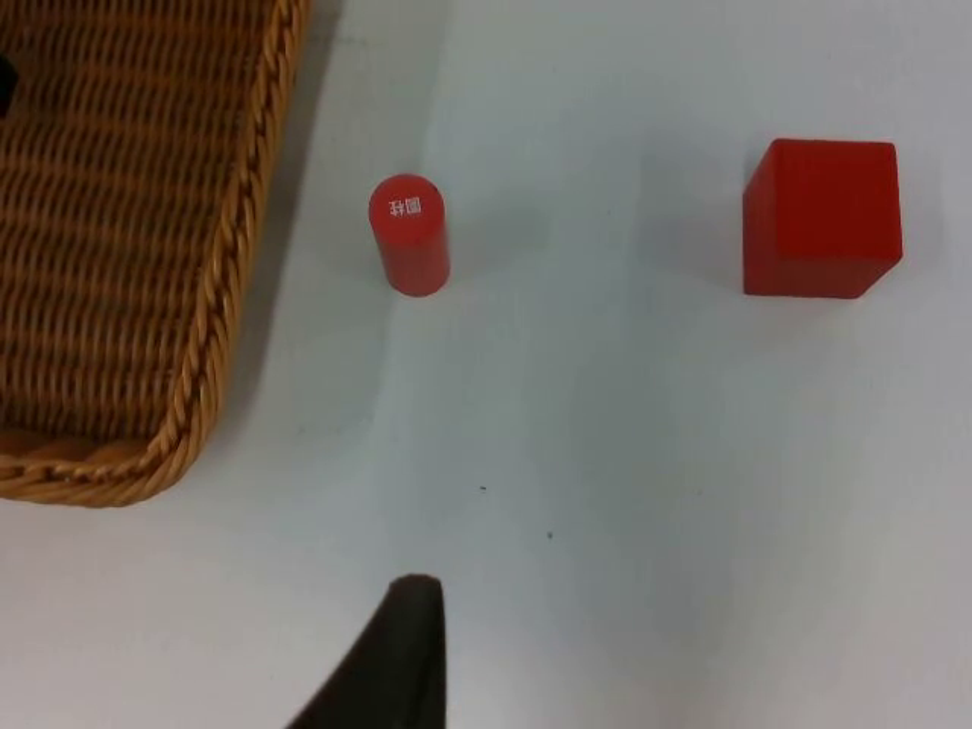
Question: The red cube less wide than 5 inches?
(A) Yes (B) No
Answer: (A) Yes

